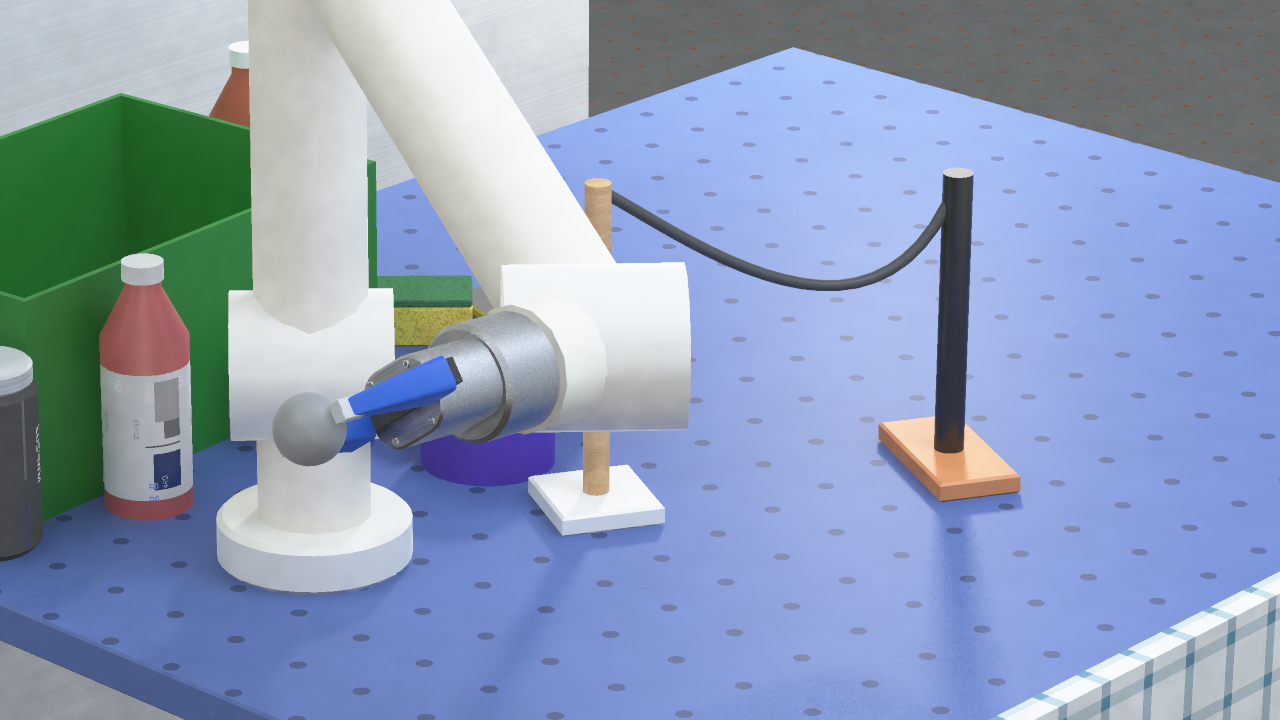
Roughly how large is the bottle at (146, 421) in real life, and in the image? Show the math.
True size ≈ 19.2 cm
Edge pixels: (142, 253), (149, 519)
Size in pixels = √((149 − 142)² + (519 − 253)²) = 266 px
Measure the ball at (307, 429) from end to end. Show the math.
True size ≈ 4.3 cm
Edge pixels: (289, 397), (326, 461)
Size in pixels = √((326 − 289)² + (461 − 397)²) = 74 px
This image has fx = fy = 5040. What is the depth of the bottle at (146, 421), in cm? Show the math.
Distance = focal length × true size ÷ size in pixels = 5040 × 19.2 ÷ 266 = 363.8 cm
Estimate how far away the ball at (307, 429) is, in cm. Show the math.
Distance = focal length × true size ÷ size in pixels = 5040 × 4.3 ÷ 74 = 292.9 cm
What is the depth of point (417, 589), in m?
3.474
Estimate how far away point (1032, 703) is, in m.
3.057
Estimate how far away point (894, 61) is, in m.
6.671
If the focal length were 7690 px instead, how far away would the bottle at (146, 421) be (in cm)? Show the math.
Distance = focal length × true size ÷ size in pixels = 7690 × 19.2 ÷ 266 = 555.1 cm
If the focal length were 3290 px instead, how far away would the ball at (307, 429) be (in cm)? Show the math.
Distance = focal length × true size ÷ size in pixels = 3290 × 4.3 ÷ 74 = 191.2 cm
